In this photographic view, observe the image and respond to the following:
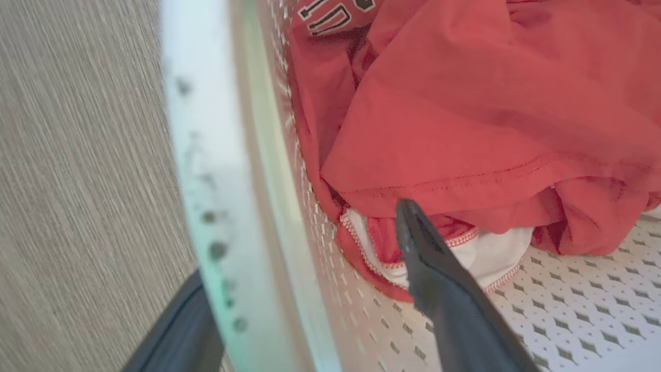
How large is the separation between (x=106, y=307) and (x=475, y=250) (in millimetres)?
232

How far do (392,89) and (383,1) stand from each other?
0.04 meters

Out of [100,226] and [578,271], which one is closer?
[578,271]

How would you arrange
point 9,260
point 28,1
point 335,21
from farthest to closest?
point 9,260, point 28,1, point 335,21

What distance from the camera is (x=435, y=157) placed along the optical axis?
0.15 metres

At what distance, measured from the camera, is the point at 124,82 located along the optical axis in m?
0.20

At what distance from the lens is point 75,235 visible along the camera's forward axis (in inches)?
8.22

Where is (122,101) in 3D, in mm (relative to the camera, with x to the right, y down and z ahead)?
(-123, -50, 198)

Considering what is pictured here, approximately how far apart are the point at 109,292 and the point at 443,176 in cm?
21.7

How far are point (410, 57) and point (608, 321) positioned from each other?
149 mm

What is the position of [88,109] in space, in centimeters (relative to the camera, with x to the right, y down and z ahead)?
(-14.1, -4.4, 19.5)

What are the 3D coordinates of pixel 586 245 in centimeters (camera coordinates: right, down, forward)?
(14.2, 3.3, 18.4)

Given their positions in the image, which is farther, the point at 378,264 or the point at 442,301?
the point at 378,264

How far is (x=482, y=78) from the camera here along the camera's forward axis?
0.414 ft

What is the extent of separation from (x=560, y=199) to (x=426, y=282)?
0.14 metres

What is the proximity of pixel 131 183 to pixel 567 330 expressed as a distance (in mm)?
247

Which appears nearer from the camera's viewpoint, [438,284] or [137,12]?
[438,284]

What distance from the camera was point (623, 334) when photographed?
5.64 inches

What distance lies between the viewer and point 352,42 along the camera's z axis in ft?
0.54

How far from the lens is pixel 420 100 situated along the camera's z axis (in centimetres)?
14.2

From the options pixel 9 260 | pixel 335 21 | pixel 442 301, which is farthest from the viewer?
pixel 9 260

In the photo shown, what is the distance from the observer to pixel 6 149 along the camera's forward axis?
19.1 cm

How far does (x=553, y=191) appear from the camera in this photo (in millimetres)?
176
